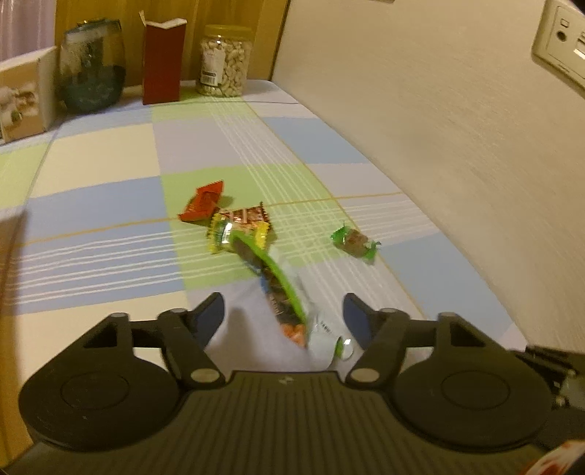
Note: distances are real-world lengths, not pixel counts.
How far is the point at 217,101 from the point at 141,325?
0.456m

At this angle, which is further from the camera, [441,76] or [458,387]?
[441,76]

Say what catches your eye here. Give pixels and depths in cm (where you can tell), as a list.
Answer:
- glass vase (91,66)
- red wrapper (203,203): 23.0 cm
- socket (563,40)
- wall (439,128): 28.2 cm
- open red carton (163,62): 35.4 cm
- checked tablecloth (102,219): 21.2 cm

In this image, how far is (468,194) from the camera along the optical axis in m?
0.268

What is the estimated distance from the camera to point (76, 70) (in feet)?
0.947

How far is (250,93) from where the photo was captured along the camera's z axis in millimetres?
506

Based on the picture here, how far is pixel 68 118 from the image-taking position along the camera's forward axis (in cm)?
33.4

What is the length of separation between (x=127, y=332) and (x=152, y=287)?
0.115 metres

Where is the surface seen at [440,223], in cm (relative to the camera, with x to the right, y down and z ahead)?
(20.0, -1.0, 31.1)

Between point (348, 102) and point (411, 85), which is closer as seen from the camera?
point (411, 85)

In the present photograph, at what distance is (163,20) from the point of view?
1.265ft

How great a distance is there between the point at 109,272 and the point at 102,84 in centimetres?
35.8

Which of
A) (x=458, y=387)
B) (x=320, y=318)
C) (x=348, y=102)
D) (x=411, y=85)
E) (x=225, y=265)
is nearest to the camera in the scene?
(x=458, y=387)

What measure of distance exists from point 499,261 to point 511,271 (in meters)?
0.020

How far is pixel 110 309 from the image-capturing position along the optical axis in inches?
6.24

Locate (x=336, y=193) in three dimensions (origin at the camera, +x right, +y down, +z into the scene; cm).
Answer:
(6.0, -4.3, 31.0)

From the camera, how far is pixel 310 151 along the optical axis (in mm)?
372

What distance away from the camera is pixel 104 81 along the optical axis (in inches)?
13.05
